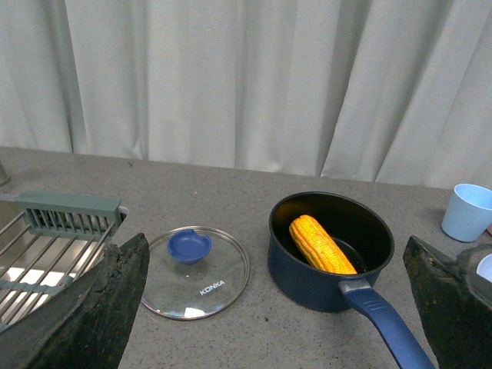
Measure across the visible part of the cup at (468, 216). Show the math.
Actual span ~ 10.4 cm
Edges: (460, 240), (480, 186)
Span in the image = sqrt((480 - 460)**2 + (240 - 186)**2) = 58 px
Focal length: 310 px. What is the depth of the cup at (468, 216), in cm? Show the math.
Distance = focal length * actual span / span in the image = 310 * 10.4 / 58 = 55.6 cm
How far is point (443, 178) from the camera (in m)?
0.69
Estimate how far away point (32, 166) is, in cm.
67.9
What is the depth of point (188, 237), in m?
0.44
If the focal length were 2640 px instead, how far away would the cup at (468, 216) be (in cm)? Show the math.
Distance = focal length * actual span / span in the image = 2640 * 10.4 / 58 = 473.4 cm
